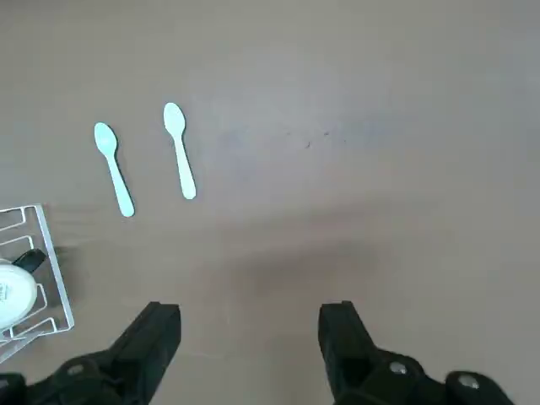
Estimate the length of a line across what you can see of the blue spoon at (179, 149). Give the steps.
Actual size: about 15.7 cm
Endpoints: (172, 103), (187, 198)
Size in pixels = sqrt((187 - 172)^2 + (198 - 103)^2) = 96 px
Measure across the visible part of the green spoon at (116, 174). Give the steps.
Actual size: about 16.1 cm
Endpoints: (101, 122), (128, 216)
Size in pixels = sqrt((128 - 101)^2 + (216 - 122)^2) = 98 px
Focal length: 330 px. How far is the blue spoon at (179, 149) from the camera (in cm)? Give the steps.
Depth = focal length * actual size / size in pixels = 330 * 15.7 / 96 = 54.0 cm
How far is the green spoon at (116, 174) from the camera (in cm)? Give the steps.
Depth = focal length * actual size / size in pixels = 330 * 16.1 / 98 = 54.2 cm
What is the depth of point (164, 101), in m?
0.53
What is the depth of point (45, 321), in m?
0.57
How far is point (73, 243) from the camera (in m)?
0.56
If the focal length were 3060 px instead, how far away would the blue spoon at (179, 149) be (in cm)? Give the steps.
Depth = focal length * actual size / size in pixels = 3060 * 15.7 / 96 = 500.4 cm
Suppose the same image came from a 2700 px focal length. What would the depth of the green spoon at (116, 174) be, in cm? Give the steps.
Depth = focal length * actual size / size in pixels = 2700 * 16.1 / 98 = 443.6 cm
